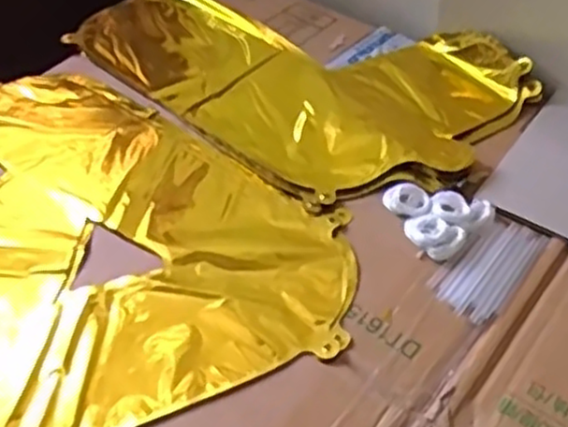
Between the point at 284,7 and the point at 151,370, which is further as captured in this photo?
the point at 284,7

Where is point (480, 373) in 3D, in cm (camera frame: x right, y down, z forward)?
(12.3, 9.9, 45.5)

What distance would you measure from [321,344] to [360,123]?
21.3 centimetres

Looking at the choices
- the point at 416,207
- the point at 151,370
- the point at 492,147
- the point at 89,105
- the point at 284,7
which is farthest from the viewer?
the point at 284,7

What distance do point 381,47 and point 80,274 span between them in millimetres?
359

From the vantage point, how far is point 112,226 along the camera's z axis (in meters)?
0.549

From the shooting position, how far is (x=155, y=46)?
28.15 inches

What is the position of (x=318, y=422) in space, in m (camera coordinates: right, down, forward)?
(0.021, 0.123, 0.438)

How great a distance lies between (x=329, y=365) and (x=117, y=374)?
0.131 metres

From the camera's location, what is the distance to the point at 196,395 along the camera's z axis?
0.457 metres

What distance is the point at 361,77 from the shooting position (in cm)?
66.3

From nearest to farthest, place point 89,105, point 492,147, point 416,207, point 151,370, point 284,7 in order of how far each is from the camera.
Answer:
point 151,370, point 416,207, point 492,147, point 89,105, point 284,7

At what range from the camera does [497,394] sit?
44.4 cm

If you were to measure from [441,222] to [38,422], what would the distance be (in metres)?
0.291

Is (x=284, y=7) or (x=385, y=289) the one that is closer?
(x=385, y=289)

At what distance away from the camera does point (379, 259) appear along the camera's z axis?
0.517 metres

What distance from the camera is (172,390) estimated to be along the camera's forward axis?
1.505ft

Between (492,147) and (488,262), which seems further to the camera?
(492,147)

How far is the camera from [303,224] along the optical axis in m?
0.542

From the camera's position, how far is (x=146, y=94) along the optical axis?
66.2cm

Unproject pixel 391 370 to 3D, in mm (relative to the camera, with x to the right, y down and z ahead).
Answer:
(68, 98, 460)

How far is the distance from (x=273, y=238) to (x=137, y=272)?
0.098m

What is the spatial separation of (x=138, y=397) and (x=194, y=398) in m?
0.034
